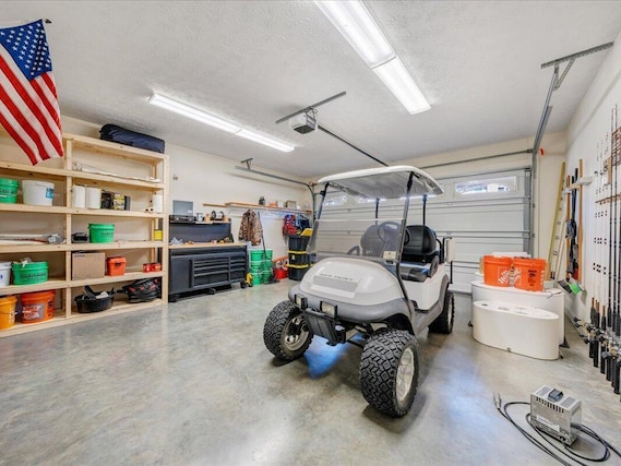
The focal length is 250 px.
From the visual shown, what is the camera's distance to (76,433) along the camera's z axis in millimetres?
1674

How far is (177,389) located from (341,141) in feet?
16.2

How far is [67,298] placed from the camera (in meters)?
3.76

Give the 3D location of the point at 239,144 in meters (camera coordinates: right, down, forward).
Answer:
(-1.60, -1.99, 5.59)

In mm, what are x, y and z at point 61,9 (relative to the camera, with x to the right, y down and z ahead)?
(-2182, -1961, 2163)

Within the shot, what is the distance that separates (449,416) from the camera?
1.88m

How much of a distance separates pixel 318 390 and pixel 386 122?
419 cm

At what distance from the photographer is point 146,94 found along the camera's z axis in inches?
138

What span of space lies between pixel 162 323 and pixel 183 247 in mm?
1772

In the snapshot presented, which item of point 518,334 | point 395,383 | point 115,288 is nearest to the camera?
point 395,383

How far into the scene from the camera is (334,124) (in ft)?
14.8

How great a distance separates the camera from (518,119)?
4248mm

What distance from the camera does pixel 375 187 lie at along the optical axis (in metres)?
2.98

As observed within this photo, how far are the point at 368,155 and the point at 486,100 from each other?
113 inches

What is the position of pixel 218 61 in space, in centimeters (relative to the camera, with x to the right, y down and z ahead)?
(-105, -196, 284)

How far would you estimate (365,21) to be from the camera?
2151 millimetres

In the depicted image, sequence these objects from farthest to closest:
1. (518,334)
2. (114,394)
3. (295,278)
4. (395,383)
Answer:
(295,278)
(518,334)
(114,394)
(395,383)

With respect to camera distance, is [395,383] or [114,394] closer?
[395,383]

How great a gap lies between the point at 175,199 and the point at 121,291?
2194 millimetres

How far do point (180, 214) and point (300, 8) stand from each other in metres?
4.71

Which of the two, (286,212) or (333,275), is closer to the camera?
(333,275)

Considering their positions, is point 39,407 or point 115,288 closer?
point 39,407

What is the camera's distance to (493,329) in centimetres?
301
